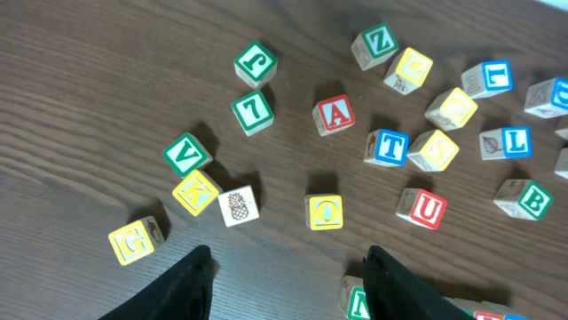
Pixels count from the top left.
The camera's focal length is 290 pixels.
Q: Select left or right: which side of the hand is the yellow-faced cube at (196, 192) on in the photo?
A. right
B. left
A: B
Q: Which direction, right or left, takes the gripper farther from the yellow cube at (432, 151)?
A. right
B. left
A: B
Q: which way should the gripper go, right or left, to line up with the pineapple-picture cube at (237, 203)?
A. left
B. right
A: A
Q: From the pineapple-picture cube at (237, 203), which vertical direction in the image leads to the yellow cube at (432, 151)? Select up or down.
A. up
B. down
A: A
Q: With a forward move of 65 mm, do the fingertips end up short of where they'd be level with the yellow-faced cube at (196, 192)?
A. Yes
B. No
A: A
